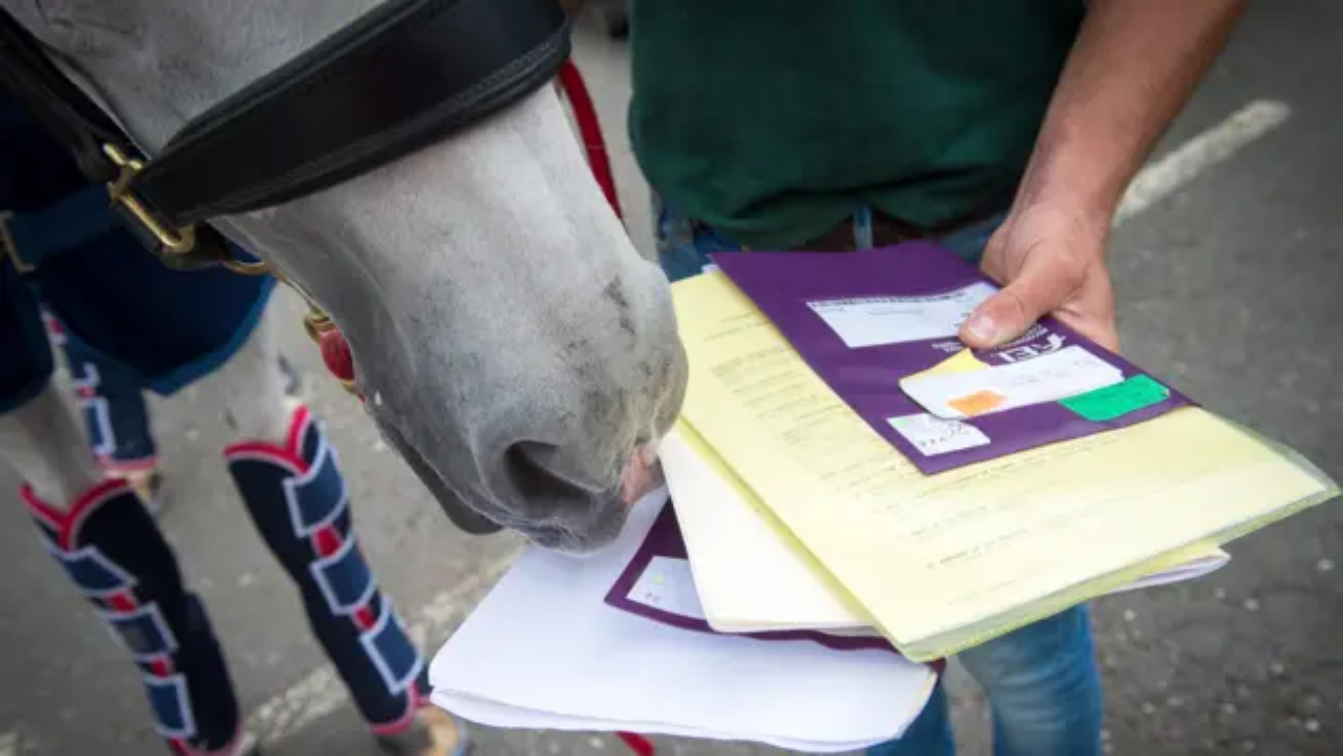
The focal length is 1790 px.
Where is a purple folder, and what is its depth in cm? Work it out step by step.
Position in the image: (920, 347)
Edge pixels: (714, 259), (1180, 406)
Apparent size = sqrt((1180 - 714)^2 + (406 - 259)^2) = 489 px
True size ≈ 24.4 cm
Depth = focal length * true size / apparent size = 1790 * 24.4 / 489 = 89.3 cm
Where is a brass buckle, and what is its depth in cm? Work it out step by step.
Position in the image: (139, 211)
Edge pixels: (103, 145), (183, 253)
Apparent size = sqrt((183 - 103)^2 + (253 - 145)^2) = 134 px
True size ≈ 6.2 cm
Depth = focal length * true size / apparent size = 1790 * 6.2 / 134 = 82.8 cm
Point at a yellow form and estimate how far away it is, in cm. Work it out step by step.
Position in the image: (964, 513)
Edge pixels: (687, 418), (1335, 494)
Apparent size = sqrt((1335 - 687)^2 + (494 - 418)^2) = 652 px
True size ≈ 28.8 cm
Depth = focal length * true size / apparent size = 1790 * 28.8 / 652 = 79.1 cm
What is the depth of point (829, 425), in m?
0.841
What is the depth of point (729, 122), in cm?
93.4
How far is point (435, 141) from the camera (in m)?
0.716
